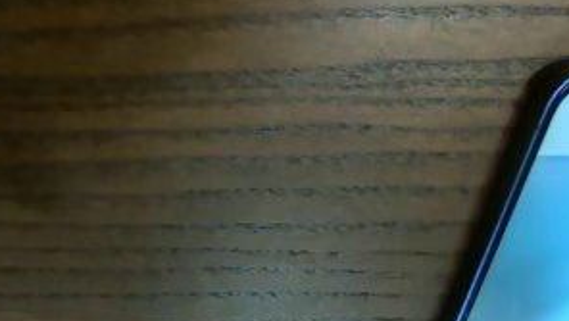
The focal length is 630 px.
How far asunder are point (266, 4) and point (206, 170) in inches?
1.26

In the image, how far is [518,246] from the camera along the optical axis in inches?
4.73

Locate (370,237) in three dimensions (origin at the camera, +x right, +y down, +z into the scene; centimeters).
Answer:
(1.8, 1.6, 12.6)

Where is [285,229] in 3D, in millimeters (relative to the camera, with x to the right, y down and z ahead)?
(1, 14, 125)

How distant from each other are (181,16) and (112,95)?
0.019 m

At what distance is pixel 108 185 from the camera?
120 millimetres

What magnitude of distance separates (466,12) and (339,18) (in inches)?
0.89

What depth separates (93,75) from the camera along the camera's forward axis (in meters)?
0.112

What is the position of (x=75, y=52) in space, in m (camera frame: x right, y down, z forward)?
(-0.035, -0.018, 0.110)

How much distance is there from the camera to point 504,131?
0.389ft

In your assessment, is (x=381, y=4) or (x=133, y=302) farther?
(x=133, y=302)

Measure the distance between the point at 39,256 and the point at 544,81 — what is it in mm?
102

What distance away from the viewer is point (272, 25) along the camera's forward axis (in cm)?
11.0

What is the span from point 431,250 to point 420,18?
48 millimetres

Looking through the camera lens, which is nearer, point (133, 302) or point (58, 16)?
point (58, 16)

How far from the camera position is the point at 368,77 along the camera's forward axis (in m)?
0.114

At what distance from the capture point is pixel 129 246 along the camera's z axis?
0.125 meters

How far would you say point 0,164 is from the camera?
0.118 meters

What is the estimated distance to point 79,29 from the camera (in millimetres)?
109
